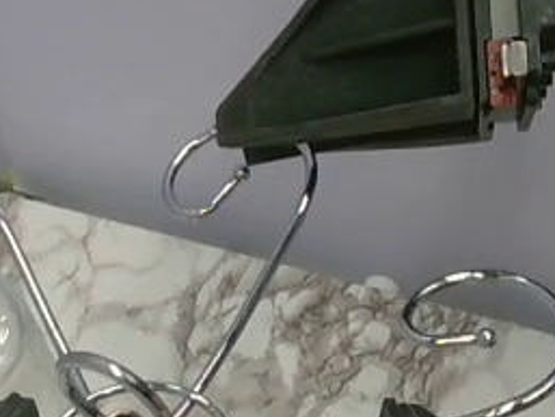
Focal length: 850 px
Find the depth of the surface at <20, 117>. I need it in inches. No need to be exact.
roughly 30 inches

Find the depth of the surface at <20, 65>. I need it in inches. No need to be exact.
roughly 28 inches

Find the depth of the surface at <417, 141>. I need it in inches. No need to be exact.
roughly 11 inches

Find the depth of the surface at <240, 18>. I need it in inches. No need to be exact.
roughly 24 inches

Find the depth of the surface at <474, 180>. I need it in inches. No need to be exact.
roughly 24 inches

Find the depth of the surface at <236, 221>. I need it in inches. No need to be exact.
roughly 29 inches

